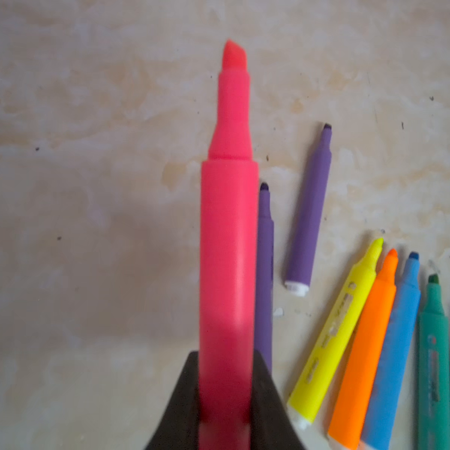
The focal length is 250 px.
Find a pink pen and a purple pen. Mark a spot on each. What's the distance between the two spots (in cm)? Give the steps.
Pink pen: at (224, 413), depth ≈ 6.6 cm
Purple pen: at (297, 282), depth ≈ 15.6 cm
Difference in the image plane ≈ 4.7 cm
Depth difference = 15.6 − 6.6 = 9.0 cm
Distance = √(difference in the image plane² + depth difference²) = √(4.7² + 9.0²) = 10.2 cm
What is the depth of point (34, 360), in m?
0.134
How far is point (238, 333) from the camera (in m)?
0.064
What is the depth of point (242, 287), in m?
0.064
